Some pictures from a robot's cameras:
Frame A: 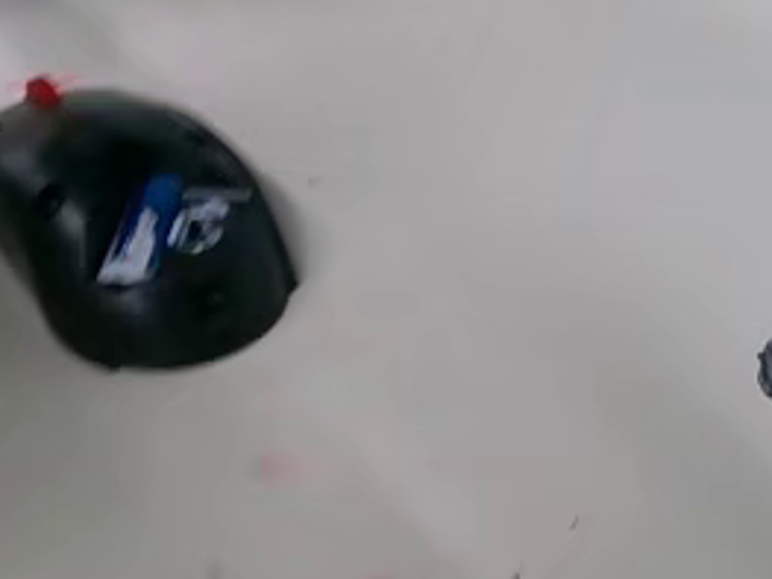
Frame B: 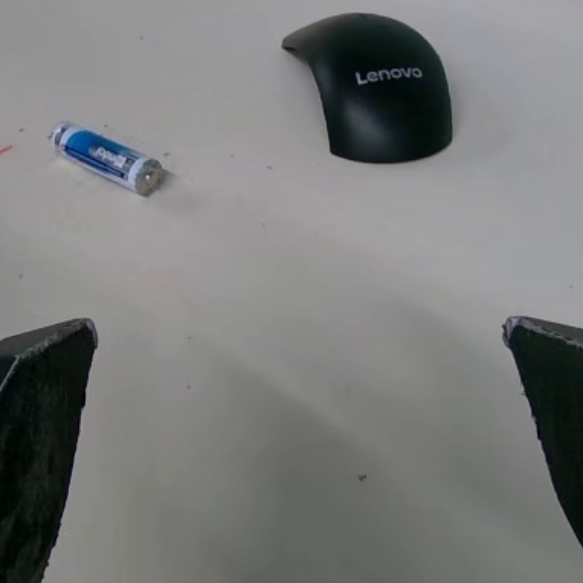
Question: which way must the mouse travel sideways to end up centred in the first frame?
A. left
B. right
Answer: B.

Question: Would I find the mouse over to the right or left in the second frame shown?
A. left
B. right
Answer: B.

